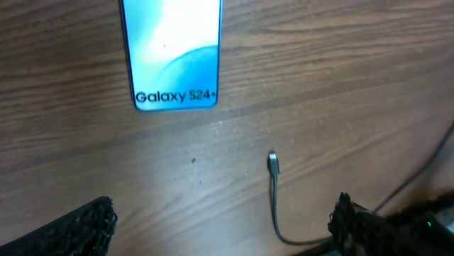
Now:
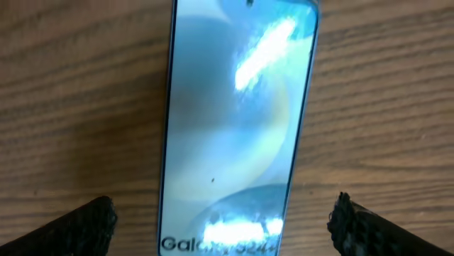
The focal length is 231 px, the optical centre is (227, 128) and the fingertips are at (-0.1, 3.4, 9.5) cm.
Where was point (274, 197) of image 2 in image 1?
[210, 53]
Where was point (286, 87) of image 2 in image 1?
out of view
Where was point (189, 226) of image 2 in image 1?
[153, 82]
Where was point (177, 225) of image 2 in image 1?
[145, 81]
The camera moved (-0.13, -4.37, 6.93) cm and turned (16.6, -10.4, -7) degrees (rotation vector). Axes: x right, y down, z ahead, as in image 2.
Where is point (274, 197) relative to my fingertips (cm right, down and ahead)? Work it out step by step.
Match in image 1: (210, 53)
Lens distortion: small
Corrected for the turn = (210, 53) rotated by (-16.6, 10.4, 7) degrees = (257, 123)
Shift in y = 123 − 197 = -74 px
Pixels from centre = 123 − 128 = -5 px
Depth = (focal length × move down − pixels from centre × move ahead) ÷ shift = (231 × (-4.37) − (-5) × 6.93) ÷ (-74) = (-1009.47 − (-34.65)) ÷ (-74) = -974.82 ÷ (-74) = 13.2 cm
Right of the camera = (x − centre x) × depth ÷ focal length = (274 − 227) × 13.2 ÷ 231 = 2.7 cm
Down from the camera = (y − centre y) × depth ÷ focal length = (197 − 128) × 13.2 ÷ 231 = 3.9 cm
Offset = (right, down, depth) − fingertips = (2.7, 3.9, 13.2) − (-0.1, 3.4, 9.5) = (2.8, 0.5, 3.7) cm
Between the fingers? no
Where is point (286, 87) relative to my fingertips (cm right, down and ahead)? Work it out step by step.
Match in image 1: out of view, so can't triangulate
Depth by eye ≈ 12.7 cm
Right of the camera = (x − centre x) × depth ÷ focal length = (286 − 227) × 12.7 ÷ 231 = 3.2 cm
Down from the camera = (y − centre y) × depth ÷ focal length = (87 − 128) × 12.7 ÷ 231 = -2.3 cm
Offset = (right, down, depth) − fingertips = (3.2, -2.3, 12.7) − (-0.1, 3.4, 9.5) = (3.3, -5.7, 3.2) cm
Between the fingers? no
